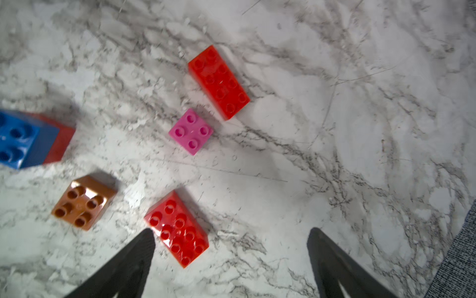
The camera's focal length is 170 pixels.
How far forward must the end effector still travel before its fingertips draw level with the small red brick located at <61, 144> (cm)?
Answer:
Roughly 6.8 cm.
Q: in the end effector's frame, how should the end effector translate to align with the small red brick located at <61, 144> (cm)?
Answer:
Left by 15.3 cm and up by 2.2 cm.
